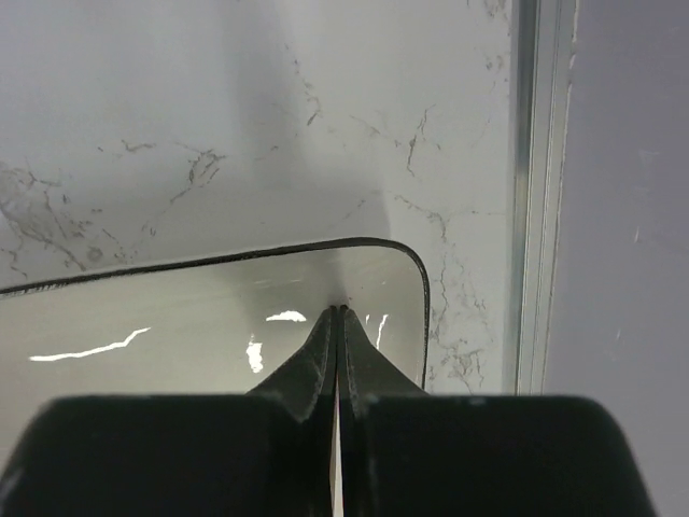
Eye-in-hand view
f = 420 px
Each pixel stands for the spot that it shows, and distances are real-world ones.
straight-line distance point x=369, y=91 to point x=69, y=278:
10.9 cm
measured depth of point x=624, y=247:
20.3 cm
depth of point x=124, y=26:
10.6 cm
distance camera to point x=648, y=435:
22.1 cm
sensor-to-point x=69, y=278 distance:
12.6 cm
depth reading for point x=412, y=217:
15.9 cm
